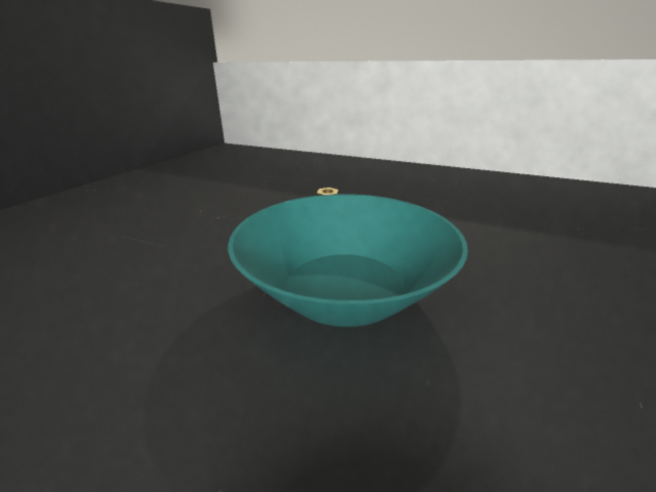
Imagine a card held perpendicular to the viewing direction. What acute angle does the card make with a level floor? about 62°
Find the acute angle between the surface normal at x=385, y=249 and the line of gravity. about 50°
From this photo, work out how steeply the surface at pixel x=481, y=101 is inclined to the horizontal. about 90°
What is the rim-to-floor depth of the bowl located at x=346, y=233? about 5.7 centimeters
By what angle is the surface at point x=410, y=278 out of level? about 50°
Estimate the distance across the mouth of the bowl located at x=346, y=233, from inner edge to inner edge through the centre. about 20.9 centimeters
